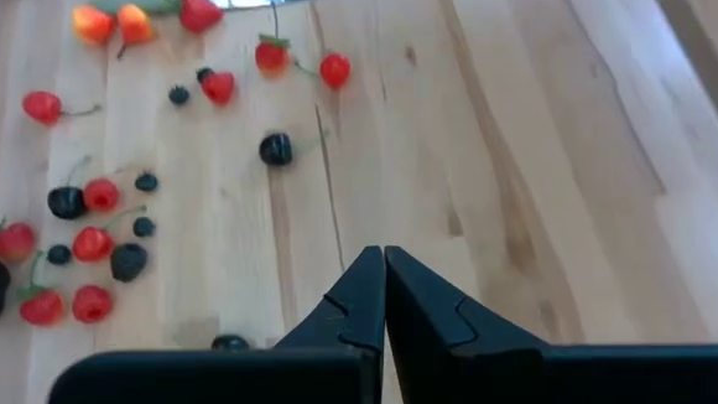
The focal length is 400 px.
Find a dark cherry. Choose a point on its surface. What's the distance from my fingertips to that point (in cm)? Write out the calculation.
Where the fingertips would meet: at (390, 269), depth ≈ 10.9 cm
Dark cherry: at (275, 151), depth ≈ 29.1 cm
Ahead = object depth − fingertip depth = 29.1 − 10.9 = 18.2 cm
Right of the fingertips ≈ -6.5 cm
Down from the fingertips ≈ -5.4 cm
Total distance = √(ahead² + right² + down²) = √(18.2² + (-6.5)² + (-5.4)²) = 20.1 cm
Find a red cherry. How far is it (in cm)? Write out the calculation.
Position in the image: (336, 66)
Edges: (334, 53), (334, 88)
Span in pixels = 88 − 53 = 35 px
Real span ≈ 2.6 cm
Depth = focal length × real span / span in pixels = 400 × 2.6 / 35 = 29.7 cm
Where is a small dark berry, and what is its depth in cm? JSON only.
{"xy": [144, 224], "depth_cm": 28.8}
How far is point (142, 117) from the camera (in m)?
0.328
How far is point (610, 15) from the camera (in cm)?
32.8
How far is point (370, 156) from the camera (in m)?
0.302
